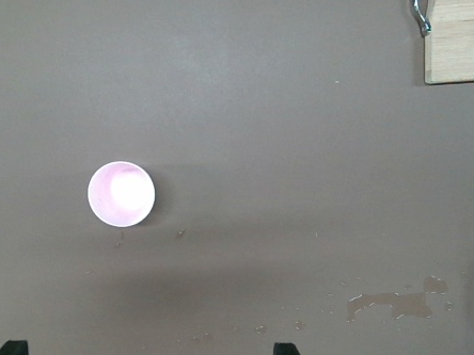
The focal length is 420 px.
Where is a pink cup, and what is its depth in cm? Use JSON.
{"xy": [120, 188], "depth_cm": 54.6}
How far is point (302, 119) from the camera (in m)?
0.54
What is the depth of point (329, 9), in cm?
51.9
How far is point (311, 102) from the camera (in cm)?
53.6
